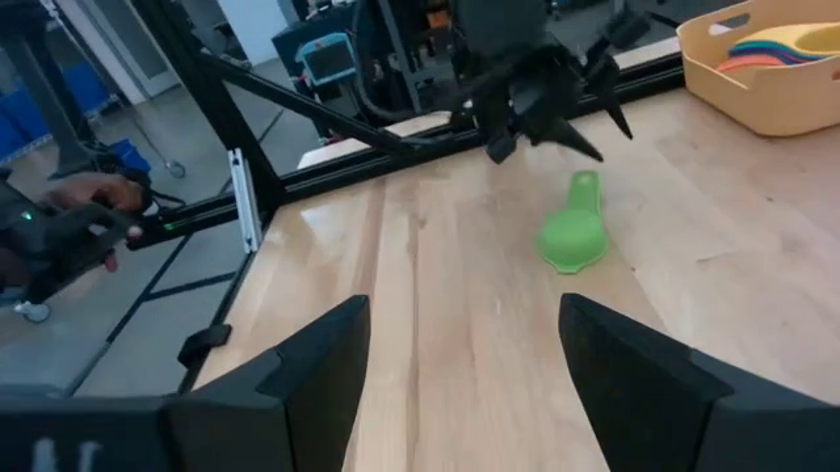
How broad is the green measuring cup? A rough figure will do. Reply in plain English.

The breadth of the green measuring cup is about 2 inches.

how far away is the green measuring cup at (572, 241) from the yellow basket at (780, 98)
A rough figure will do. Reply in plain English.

From the yellow basket at (780, 98) to the green measuring cup at (572, 241) it is 10 inches.

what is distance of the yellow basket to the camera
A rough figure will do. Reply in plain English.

Judging by eye, the yellow basket is 15 inches from the camera.

